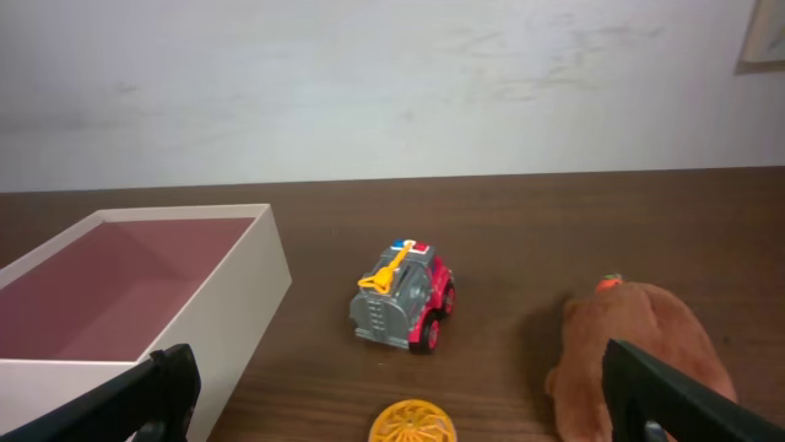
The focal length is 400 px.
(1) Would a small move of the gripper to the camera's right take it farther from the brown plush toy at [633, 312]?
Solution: No
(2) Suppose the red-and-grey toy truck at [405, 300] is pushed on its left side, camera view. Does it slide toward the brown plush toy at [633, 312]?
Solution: Yes
